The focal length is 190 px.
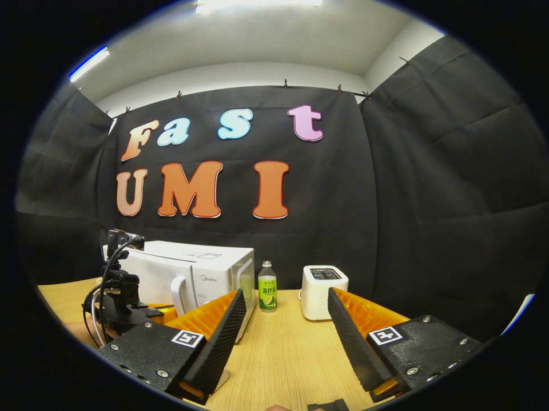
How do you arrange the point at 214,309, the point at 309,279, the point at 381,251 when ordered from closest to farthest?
1. the point at 214,309
2. the point at 309,279
3. the point at 381,251

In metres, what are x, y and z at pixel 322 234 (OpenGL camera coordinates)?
(0.214, -0.148, -0.775)

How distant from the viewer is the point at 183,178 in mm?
820

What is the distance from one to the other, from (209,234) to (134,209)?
1.647 feet

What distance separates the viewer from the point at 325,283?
0.419 metres

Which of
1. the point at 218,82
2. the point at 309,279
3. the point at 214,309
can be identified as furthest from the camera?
the point at 218,82

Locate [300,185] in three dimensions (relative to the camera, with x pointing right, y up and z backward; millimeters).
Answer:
(117, 101, -808)

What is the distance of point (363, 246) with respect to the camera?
750 millimetres

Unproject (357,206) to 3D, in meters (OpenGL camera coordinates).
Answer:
(0.387, -0.006, -0.782)

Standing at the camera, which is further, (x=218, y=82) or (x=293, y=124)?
(x=218, y=82)

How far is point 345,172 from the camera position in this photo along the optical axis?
81.1 centimetres

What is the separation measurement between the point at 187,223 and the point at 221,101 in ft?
2.671

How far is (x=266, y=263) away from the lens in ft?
1.818

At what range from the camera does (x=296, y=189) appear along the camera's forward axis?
2.647ft

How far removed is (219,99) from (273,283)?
112.6 centimetres

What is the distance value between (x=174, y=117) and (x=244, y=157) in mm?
586

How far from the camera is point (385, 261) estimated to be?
0.678m

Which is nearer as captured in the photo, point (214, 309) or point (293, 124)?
point (214, 309)

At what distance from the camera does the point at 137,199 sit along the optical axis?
79.5 centimetres

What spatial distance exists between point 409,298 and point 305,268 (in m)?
0.496

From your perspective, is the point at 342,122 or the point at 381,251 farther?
the point at 342,122

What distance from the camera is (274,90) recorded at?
2.936 ft

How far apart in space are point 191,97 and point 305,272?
1.255m
